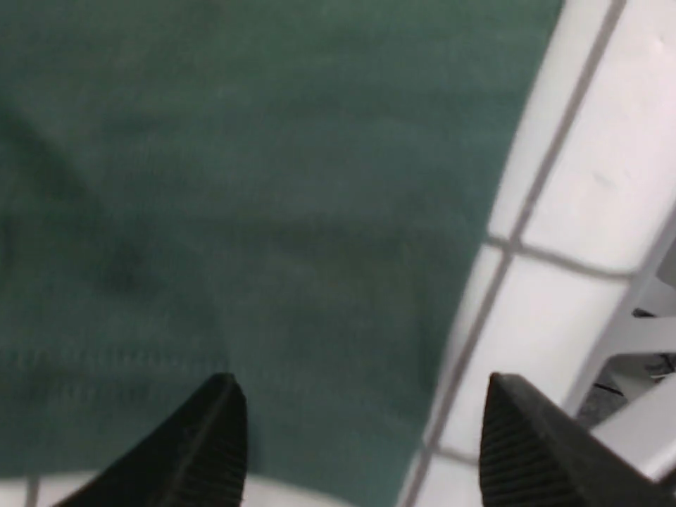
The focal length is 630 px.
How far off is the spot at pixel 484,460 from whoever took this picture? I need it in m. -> Depth: 0.117 m.
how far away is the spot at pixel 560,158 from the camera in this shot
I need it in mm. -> I'd estimate 116 mm.
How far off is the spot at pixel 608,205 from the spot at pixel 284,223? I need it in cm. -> Approximately 6.1 cm.
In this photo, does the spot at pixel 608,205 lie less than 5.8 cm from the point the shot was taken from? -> nope
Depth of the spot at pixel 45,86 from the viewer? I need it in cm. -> Around 11.3 cm.
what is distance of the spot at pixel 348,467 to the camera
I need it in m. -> Close to 0.143 m.
